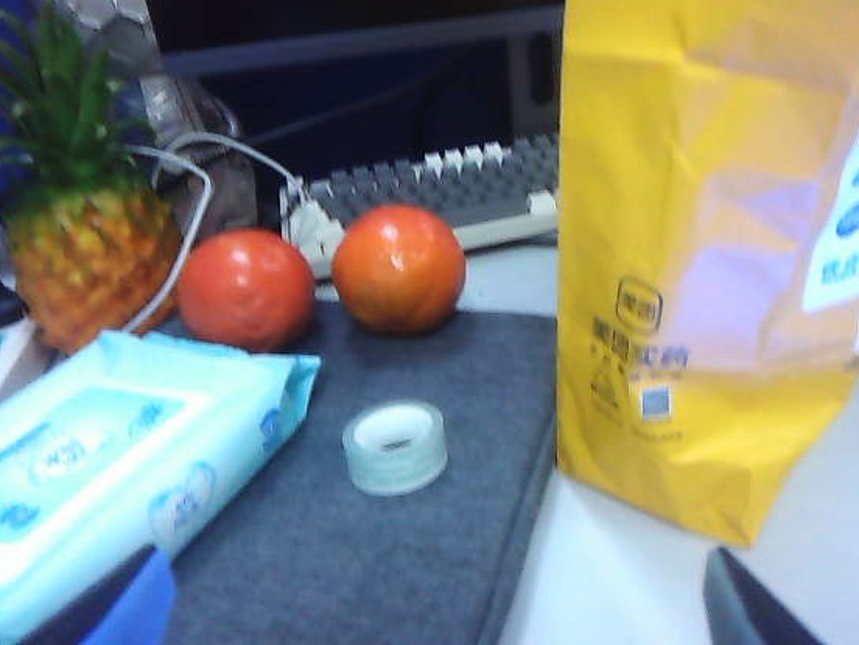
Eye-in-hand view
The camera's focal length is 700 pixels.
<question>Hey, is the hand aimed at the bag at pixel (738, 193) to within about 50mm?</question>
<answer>No</answer>
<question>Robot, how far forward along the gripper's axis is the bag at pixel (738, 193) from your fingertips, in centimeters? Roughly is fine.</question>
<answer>15cm from the fingertips.</answer>
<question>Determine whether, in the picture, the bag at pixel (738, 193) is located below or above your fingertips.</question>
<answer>The bag at pixel (738, 193) appears above the fingertips in the picture.</answer>
